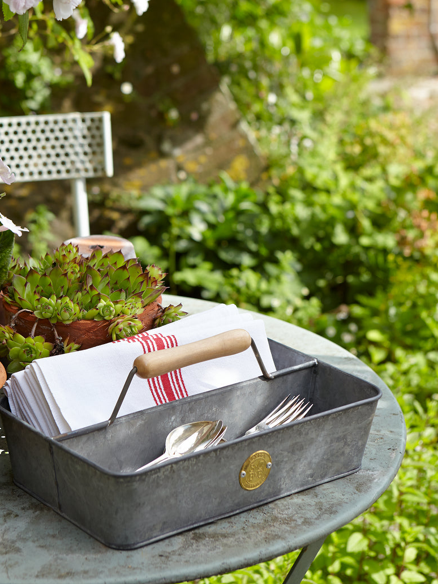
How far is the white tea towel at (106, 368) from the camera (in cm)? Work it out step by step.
Edges: (10, 407), (266, 332)
Actual size across the line of sight ≈ 25.6 cm
Size in pixels = √((266 − 10)² + (407 − 332)²) = 267 px
Focal length ≈ 2020 px
Depth = focal length × actual size ÷ size in pixels = 2020 × 25.6 ÷ 267 = 193.7 cm
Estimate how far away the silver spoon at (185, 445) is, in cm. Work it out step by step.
Edges: (140, 467), (222, 439)
Actual size across the line of sight ≈ 8.2 cm
Size in pixels = √((222 − 140)² + (467 − 439)²) = 87 px
Depth = focal length × actual size ÷ size in pixels = 2020 × 8.2 ÷ 87 = 190.4 cm
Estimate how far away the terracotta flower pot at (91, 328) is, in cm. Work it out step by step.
Edges: (4, 315), (161, 313)
Actual size across the line of sight ≈ 15.7 cm
Size in pixels = √((161 − 4)² + (315 − 313)²) = 157 px
Depth = focal length × actual size ÷ size in pixels = 2020 × 15.7 ÷ 157 = 202.0 cm
